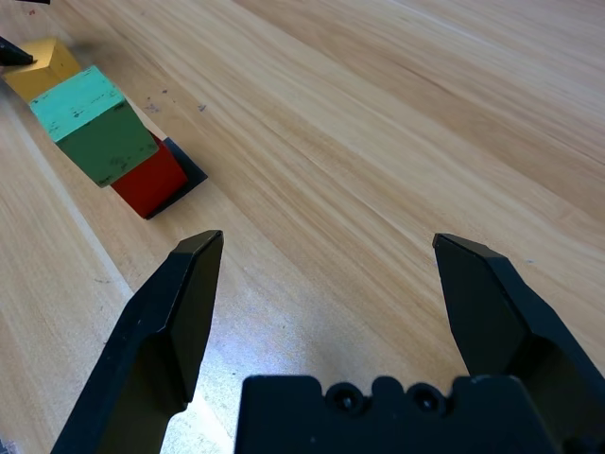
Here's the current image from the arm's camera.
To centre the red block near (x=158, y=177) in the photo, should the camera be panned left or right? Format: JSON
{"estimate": "left"}
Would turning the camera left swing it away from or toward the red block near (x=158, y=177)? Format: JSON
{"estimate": "toward"}
